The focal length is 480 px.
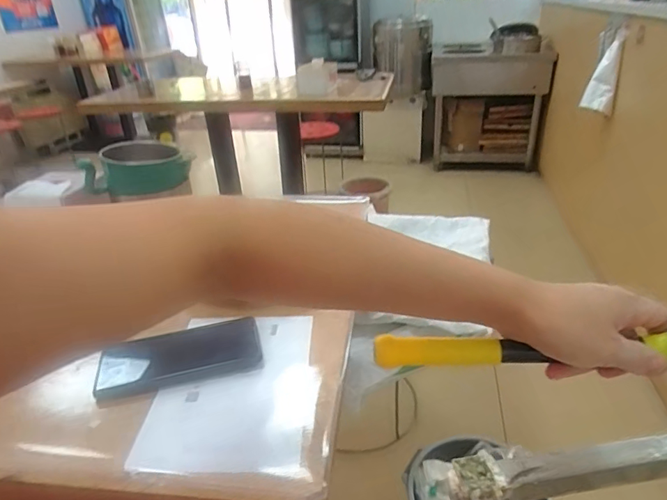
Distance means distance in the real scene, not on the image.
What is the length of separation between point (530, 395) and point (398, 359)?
1.069m

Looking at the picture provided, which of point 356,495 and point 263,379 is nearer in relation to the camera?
point 263,379

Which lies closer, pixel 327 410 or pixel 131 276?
pixel 131 276

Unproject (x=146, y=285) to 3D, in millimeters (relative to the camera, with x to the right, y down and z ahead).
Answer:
(-121, 23, 310)

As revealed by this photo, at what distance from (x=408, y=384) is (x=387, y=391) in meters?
0.064

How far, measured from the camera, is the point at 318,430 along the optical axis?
42.0 centimetres

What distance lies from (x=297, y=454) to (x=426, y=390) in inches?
41.39

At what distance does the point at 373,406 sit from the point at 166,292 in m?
1.117

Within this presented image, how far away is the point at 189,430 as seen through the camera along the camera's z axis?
0.431m

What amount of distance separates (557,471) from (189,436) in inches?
11.96

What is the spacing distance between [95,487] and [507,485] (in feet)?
1.066

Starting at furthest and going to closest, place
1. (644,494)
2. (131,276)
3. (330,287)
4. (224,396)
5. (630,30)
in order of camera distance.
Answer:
(630,30) > (644,494) > (224,396) > (330,287) > (131,276)

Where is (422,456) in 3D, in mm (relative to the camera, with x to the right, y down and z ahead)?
(173, 405, 936)

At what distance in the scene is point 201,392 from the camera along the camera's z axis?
0.471m

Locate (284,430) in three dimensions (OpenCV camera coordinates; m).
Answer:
(-0.043, 0.159, 0.423)

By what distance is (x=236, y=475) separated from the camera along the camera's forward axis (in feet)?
1.270

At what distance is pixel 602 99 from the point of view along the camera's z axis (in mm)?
1788

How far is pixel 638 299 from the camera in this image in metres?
0.343

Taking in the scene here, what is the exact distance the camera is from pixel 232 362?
49.7 cm

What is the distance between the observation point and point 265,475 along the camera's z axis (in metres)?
0.386

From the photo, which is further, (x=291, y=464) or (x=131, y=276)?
(x=291, y=464)

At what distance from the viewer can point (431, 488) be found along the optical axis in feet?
2.889

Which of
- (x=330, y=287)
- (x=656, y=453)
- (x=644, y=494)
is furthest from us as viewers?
(x=644, y=494)
